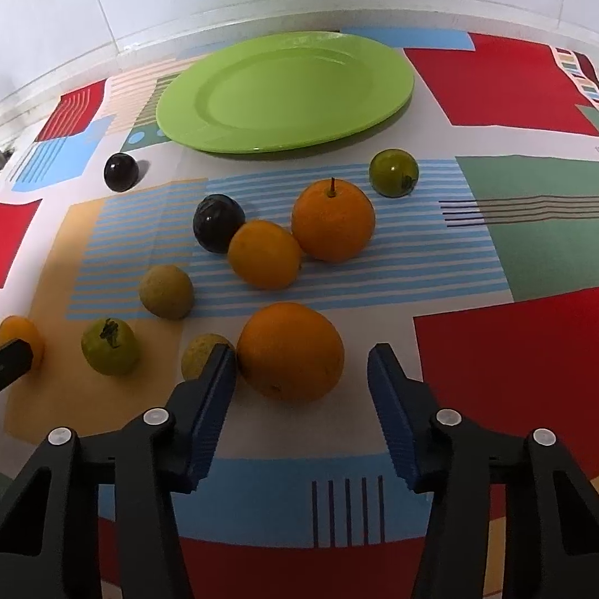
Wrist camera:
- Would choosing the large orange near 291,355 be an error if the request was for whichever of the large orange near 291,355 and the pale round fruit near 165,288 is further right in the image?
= no
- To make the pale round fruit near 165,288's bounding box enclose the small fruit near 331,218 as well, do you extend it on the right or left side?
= right
